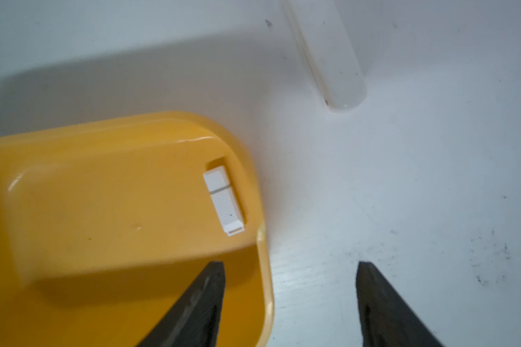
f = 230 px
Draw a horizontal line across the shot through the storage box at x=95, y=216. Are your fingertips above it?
no
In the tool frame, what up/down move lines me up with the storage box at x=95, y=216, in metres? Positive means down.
0.058
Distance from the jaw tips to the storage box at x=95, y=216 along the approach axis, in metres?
0.093
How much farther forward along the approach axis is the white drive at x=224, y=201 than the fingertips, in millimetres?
93
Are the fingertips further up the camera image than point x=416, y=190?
no
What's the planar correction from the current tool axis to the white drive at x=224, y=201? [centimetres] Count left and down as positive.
5.1, 4.1
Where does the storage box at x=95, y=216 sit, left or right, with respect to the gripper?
left
